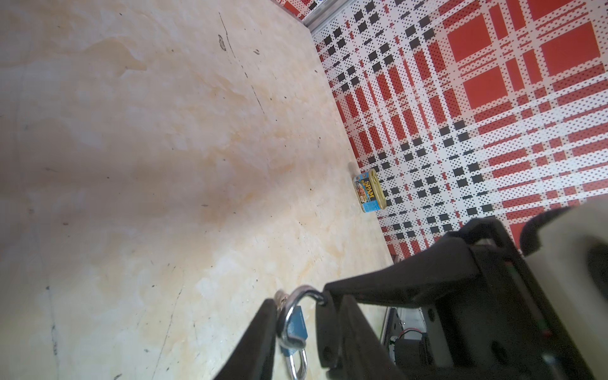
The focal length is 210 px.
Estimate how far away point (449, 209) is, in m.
0.609
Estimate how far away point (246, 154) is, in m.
0.277
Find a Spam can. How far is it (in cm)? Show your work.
Pixel: (368, 187)
Endpoints: (362, 173), (376, 210)
Apparent size = √((376 − 362)² + (210 − 173)²) = 40 px
Actual size ≈ 9.5 cm
Depth = focal length × actual size ÷ apparent size = 210 × 9.5 ÷ 40 = 49.9 cm
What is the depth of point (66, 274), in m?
0.130
